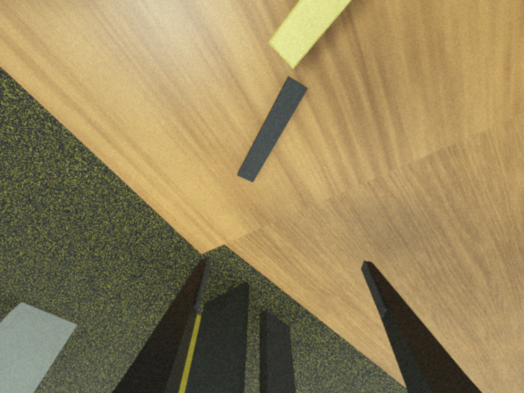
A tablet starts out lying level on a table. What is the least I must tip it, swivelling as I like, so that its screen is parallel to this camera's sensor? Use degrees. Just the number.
34

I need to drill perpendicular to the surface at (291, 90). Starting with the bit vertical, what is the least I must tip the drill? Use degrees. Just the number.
0

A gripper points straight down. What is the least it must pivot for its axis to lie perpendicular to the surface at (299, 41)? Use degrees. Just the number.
0

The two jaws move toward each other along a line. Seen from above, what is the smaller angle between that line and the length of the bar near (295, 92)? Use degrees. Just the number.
62

